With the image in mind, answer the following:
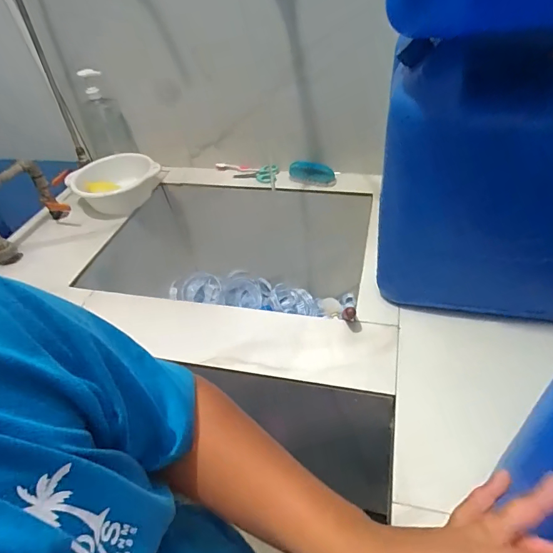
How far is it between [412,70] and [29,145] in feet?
3.60

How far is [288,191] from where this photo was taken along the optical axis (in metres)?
1.01

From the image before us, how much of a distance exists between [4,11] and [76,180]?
0.41m

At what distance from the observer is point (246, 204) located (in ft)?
3.61

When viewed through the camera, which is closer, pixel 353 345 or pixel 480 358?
pixel 480 358

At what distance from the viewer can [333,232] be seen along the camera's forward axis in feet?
3.67

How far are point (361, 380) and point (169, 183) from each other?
2.579ft

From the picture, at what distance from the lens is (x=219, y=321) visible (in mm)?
722

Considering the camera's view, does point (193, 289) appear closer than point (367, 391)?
No

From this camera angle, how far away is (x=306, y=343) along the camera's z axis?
2.180 feet

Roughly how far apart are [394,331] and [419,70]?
0.39 metres

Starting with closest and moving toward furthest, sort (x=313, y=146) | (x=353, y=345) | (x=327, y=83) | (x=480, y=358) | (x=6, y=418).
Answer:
(x=6, y=418) → (x=480, y=358) → (x=353, y=345) → (x=327, y=83) → (x=313, y=146)

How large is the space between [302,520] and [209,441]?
9.8cm

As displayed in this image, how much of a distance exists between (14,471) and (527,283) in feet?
2.00

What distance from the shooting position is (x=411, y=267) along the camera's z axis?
639mm

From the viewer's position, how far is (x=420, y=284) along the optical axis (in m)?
0.64

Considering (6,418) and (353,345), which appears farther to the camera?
(353,345)

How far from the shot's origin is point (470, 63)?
418 millimetres

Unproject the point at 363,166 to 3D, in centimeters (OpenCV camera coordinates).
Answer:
(23.6, -29.8, 106.0)

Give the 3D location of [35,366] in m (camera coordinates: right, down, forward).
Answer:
(-0.132, 0.049, 0.224)

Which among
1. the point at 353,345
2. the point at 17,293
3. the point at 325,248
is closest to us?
the point at 17,293

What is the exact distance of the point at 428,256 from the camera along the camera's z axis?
60.8 centimetres

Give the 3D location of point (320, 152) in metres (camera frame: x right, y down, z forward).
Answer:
(0.119, -0.331, 1.042)
